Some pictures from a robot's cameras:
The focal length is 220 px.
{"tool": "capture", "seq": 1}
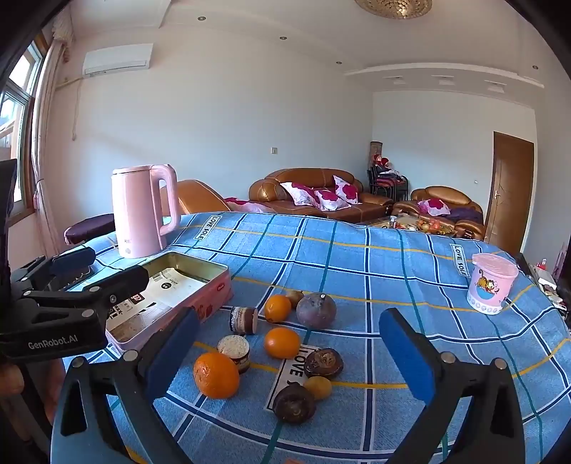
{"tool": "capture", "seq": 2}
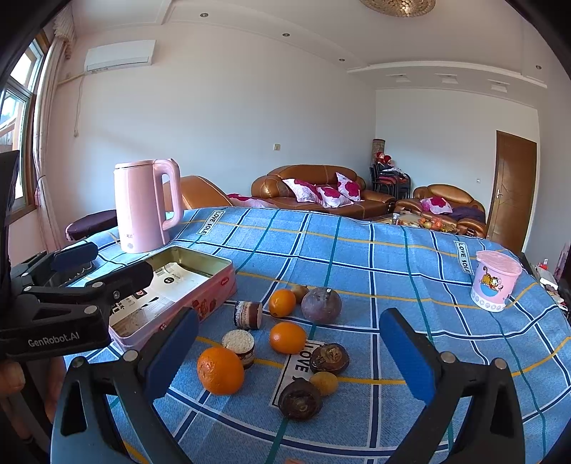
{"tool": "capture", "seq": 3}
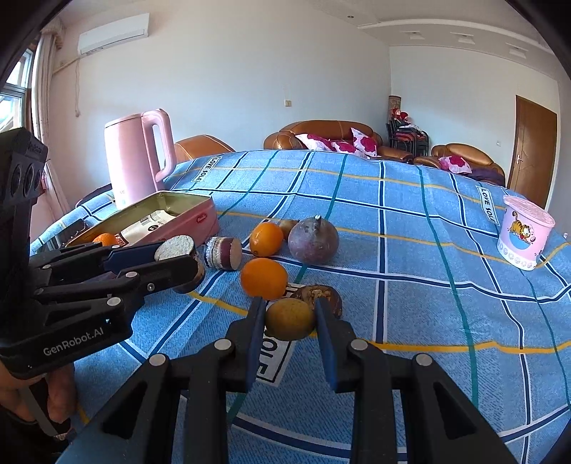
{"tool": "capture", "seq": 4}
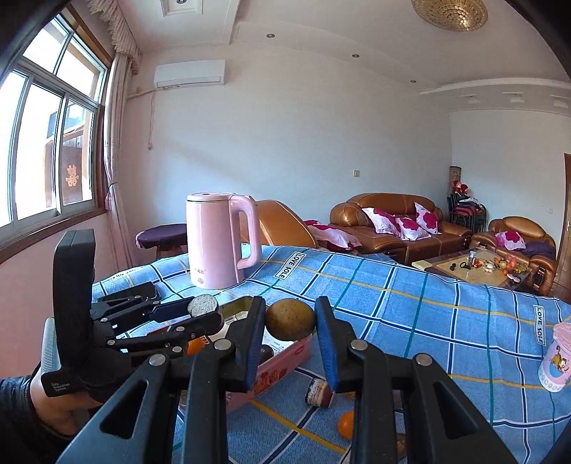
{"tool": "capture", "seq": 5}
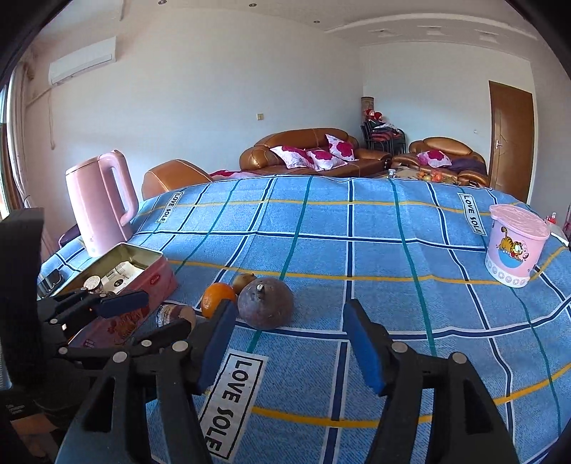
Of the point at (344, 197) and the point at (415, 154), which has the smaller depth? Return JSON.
{"estimate": "point at (344, 197)"}
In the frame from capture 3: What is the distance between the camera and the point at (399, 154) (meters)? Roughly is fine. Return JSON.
{"estimate_m": 2.81}
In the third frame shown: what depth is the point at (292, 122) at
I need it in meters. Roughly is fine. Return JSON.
{"estimate_m": 2.57}
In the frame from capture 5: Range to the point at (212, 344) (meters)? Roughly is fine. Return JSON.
{"estimate_m": 0.08}
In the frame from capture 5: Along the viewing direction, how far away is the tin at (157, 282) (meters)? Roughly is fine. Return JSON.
{"estimate_m": 0.22}
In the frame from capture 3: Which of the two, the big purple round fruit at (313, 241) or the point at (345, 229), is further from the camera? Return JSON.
{"estimate": "point at (345, 229)"}
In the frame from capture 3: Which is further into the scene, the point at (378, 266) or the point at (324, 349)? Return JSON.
{"estimate": "point at (378, 266)"}
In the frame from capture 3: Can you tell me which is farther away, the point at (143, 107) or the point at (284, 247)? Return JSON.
{"estimate": "point at (143, 107)"}
